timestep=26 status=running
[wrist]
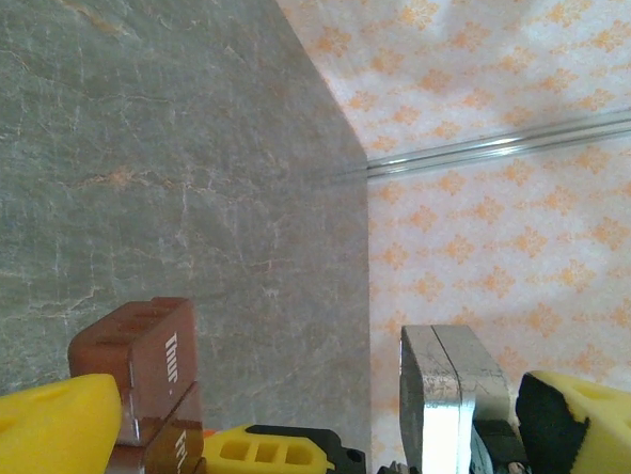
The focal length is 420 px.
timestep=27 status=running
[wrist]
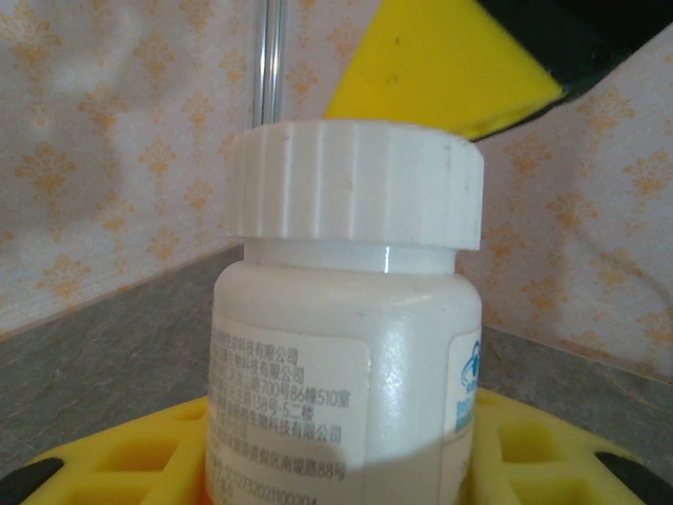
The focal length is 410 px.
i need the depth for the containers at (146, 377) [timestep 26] 10.4 centimetres
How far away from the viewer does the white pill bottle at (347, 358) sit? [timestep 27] 5.5 centimetres
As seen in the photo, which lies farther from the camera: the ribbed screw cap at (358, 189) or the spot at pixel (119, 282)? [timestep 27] the spot at pixel (119, 282)
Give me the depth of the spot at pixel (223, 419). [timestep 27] 6.3 centimetres
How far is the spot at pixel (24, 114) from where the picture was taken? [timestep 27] 39.7 centimetres
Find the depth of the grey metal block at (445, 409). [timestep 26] 10.5 centimetres
